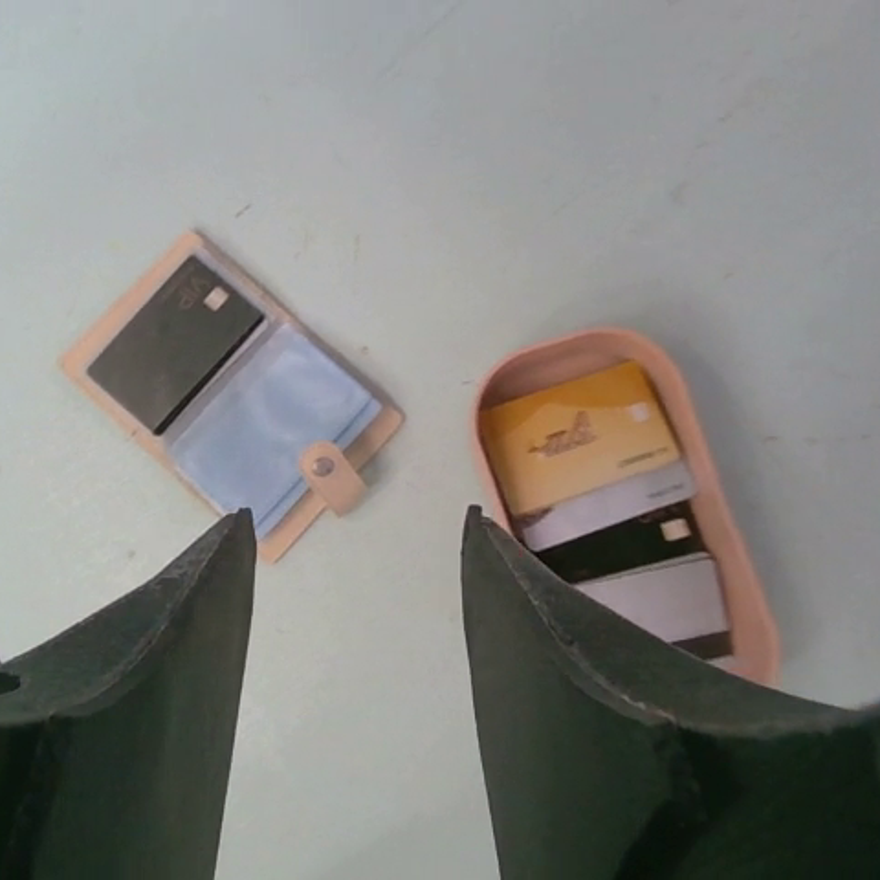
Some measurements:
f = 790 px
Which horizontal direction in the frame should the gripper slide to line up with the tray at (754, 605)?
right
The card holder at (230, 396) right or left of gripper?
left
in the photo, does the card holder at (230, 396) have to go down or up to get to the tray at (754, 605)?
down
